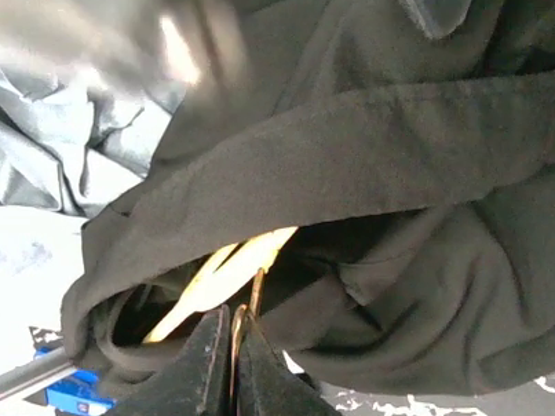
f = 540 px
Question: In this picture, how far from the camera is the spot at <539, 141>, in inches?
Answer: 7.9 in

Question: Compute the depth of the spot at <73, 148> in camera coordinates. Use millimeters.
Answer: 408 mm

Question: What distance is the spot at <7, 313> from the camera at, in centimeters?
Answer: 50.3 cm

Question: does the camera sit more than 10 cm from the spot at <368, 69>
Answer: yes

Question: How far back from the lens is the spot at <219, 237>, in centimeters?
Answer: 18.4 cm

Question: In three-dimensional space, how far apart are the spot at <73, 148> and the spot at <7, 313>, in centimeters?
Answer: 20.6 cm

